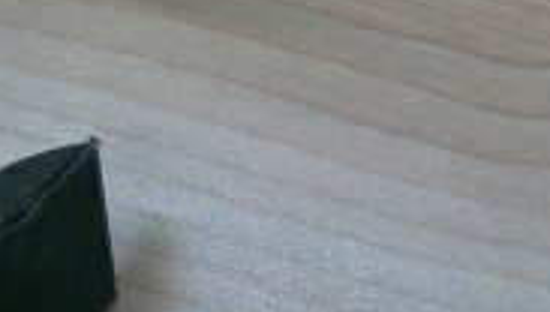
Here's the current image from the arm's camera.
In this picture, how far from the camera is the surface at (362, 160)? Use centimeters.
~10.3 cm.
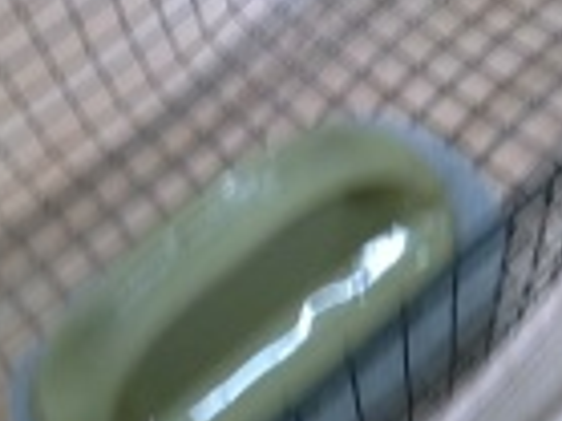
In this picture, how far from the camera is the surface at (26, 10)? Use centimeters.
~32.8 cm.
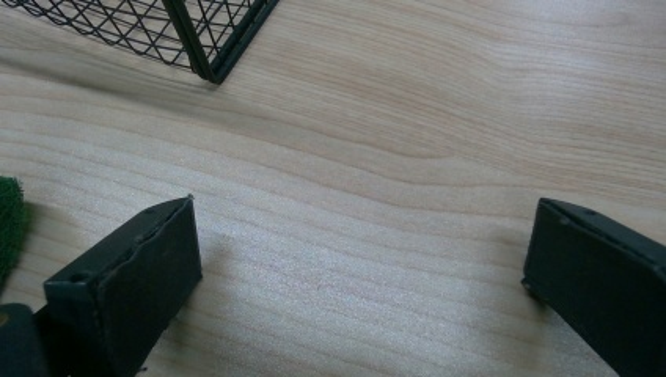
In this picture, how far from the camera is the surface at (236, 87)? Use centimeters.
~12.7 cm.
